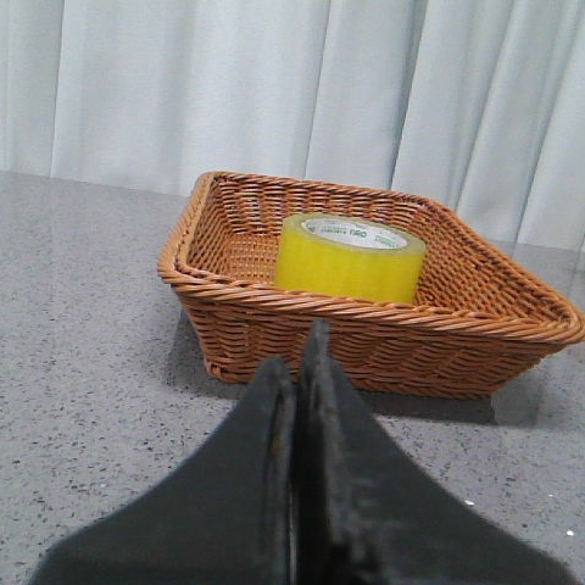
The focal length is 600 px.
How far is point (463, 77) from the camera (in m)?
0.747
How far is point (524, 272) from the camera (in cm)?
41.2
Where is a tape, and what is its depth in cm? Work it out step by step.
Location: (332, 255)
Opposite edges: (279, 248), (421, 266)
Size in the image = sqrt((421 - 279)**2 + (266 - 248)**2) = 143 px
Physical size ~ 10.4 cm
Distance = focal length * physical size / size in the image = 600 * 10.4 / 143 = 43.6 cm
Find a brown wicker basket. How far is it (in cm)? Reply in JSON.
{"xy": [483, 319], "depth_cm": 30.7}
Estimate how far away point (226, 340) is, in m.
0.318
